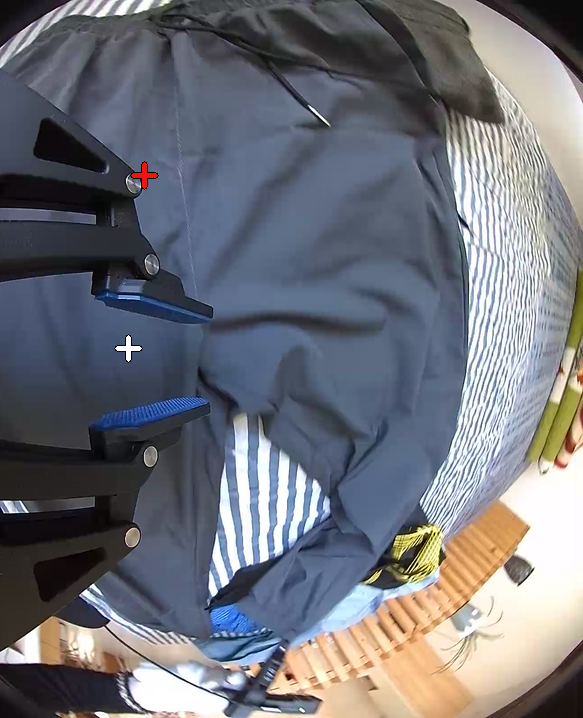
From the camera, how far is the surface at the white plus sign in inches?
6 inches

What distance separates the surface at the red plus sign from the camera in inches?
5 inches

